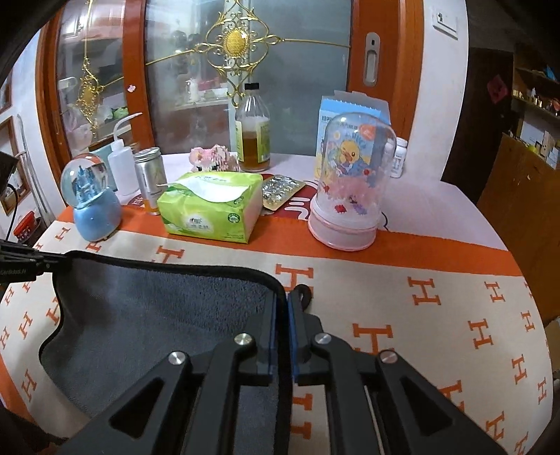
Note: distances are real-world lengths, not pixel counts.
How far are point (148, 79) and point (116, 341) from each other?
73.0 centimetres

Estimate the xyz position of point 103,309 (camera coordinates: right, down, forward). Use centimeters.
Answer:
(-21.0, 8.1, 17.8)

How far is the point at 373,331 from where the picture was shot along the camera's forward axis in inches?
7.78

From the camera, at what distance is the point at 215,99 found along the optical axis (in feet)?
1.675

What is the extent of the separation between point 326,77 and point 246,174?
15.54 inches

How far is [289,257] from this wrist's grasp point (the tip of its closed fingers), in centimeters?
14.6

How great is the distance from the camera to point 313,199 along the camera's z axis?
0.302 m

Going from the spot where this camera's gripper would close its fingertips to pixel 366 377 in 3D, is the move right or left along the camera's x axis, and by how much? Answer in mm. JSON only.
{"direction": "right", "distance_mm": 29}

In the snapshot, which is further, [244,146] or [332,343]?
[244,146]

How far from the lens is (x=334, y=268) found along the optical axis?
0.859ft

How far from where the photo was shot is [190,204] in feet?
0.846

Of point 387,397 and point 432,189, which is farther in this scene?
point 432,189

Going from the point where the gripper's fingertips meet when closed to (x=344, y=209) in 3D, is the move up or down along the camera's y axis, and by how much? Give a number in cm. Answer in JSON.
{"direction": "up", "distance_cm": 7.7}

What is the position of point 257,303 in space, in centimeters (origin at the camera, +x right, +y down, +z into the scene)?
(-1.5, 4.2, 13.6)

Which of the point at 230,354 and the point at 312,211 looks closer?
the point at 230,354

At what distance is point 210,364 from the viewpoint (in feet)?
0.202

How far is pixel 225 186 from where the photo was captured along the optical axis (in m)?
0.271

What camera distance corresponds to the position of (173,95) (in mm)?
495

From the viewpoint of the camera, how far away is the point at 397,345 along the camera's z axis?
0.182m

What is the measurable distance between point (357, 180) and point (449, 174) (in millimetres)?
562

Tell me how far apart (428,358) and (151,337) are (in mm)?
290

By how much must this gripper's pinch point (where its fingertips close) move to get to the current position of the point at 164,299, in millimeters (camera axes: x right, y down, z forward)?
(-110, 19, 44)

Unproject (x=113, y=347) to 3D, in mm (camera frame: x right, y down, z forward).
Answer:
(-172, 111, 149)

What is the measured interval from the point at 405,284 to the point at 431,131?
0.498 meters

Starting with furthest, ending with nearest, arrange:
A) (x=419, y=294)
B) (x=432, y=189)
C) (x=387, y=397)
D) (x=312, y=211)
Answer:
(x=432, y=189) > (x=312, y=211) > (x=419, y=294) > (x=387, y=397)

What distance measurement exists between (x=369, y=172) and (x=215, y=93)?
0.535 m

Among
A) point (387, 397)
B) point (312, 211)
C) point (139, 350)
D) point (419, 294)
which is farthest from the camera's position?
point (312, 211)
